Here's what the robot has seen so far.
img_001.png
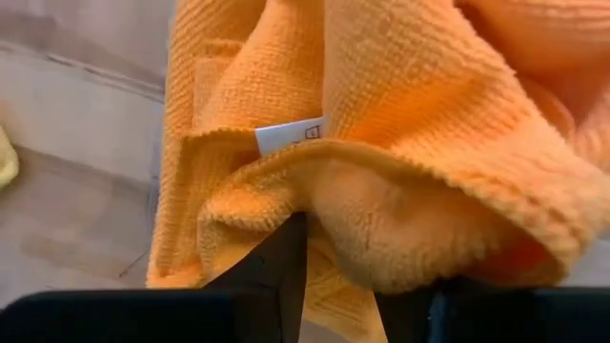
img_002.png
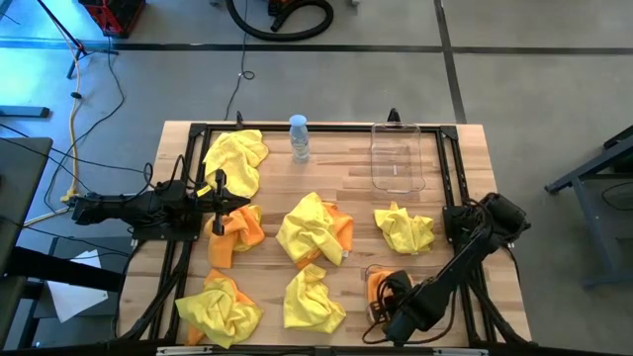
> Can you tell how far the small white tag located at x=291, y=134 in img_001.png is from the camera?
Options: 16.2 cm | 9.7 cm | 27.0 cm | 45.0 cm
9.7 cm
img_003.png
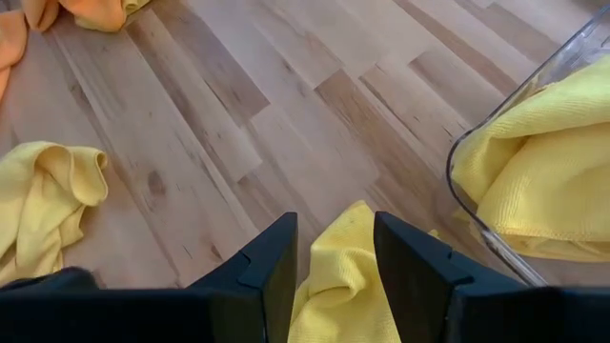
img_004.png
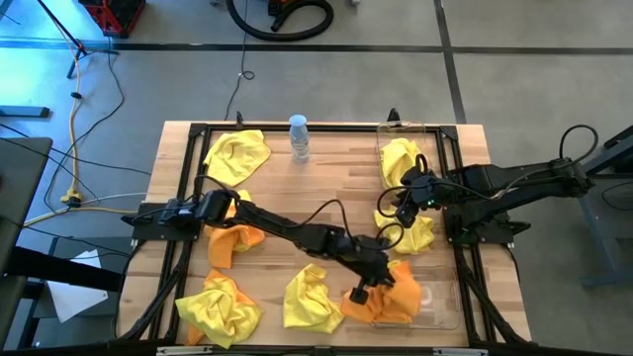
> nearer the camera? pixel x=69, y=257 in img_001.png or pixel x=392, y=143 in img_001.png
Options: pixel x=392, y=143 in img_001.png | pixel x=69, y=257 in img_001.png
pixel x=392, y=143 in img_001.png
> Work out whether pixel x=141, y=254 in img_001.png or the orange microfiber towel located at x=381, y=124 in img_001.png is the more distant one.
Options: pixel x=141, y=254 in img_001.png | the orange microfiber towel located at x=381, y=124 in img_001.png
pixel x=141, y=254 in img_001.png
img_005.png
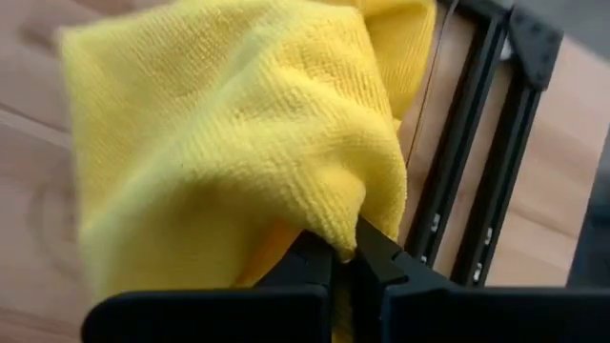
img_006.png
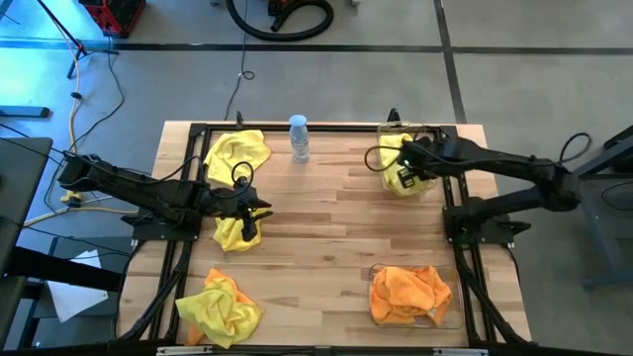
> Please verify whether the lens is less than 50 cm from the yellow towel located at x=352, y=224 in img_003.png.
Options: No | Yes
Yes
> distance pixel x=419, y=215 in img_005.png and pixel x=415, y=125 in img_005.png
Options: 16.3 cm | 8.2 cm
8.2 cm
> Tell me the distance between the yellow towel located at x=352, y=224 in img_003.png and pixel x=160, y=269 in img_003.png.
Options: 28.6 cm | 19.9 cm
19.9 cm
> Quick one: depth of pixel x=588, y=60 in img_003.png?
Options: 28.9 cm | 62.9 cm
28.9 cm
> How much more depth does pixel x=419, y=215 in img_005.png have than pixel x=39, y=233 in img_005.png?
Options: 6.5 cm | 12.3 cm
6.5 cm
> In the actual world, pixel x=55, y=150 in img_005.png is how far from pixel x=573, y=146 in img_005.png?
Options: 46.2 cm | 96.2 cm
46.2 cm
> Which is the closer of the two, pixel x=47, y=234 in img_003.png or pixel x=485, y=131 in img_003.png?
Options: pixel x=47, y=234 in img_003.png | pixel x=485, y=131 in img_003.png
pixel x=485, y=131 in img_003.png
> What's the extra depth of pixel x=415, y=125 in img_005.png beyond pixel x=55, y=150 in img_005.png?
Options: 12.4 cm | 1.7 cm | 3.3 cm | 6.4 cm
6.4 cm
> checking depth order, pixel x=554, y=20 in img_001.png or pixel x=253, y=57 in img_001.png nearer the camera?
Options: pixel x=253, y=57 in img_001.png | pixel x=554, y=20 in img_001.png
pixel x=554, y=20 in img_001.png
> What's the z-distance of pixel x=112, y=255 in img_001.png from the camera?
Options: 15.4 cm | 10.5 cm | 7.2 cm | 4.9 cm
15.4 cm
